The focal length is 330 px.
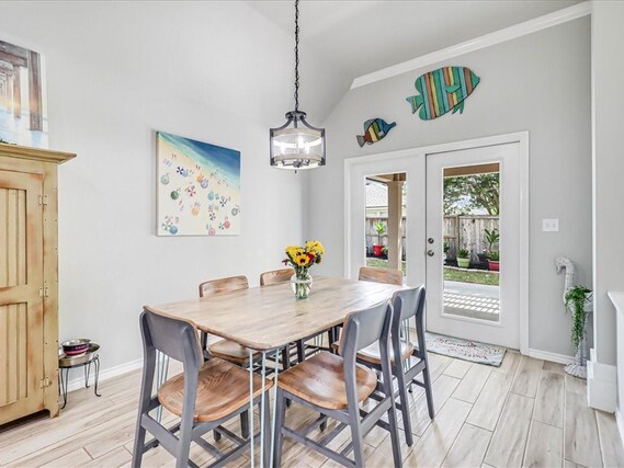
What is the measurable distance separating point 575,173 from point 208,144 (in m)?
3.28

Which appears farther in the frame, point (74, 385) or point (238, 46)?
point (238, 46)

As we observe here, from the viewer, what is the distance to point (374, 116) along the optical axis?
396 cm

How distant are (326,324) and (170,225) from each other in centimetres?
197

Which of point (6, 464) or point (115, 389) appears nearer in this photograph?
point (6, 464)

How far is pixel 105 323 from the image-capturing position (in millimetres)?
2572

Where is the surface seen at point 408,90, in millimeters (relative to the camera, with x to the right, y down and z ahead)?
(1060, -1584, 3681)

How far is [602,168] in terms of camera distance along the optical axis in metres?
2.22

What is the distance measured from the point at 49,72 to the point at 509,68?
376 centimetres

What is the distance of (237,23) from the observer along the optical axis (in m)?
2.72

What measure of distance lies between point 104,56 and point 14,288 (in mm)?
1738

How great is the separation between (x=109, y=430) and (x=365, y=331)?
1683mm

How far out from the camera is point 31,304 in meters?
1.93

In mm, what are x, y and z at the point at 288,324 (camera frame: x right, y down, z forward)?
(-110, 428, 1558)

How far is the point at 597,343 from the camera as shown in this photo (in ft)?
7.38

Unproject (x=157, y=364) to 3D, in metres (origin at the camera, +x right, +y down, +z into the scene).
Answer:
(-0.84, 0.70, 1.77)

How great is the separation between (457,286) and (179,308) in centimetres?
280

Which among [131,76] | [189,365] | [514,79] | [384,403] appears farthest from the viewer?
[514,79]

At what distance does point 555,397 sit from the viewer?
2343mm

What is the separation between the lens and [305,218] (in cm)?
451

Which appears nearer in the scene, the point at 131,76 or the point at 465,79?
the point at 131,76

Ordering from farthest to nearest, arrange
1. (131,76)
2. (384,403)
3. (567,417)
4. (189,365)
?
(131,76), (567,417), (384,403), (189,365)

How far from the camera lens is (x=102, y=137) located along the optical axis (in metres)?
2.52
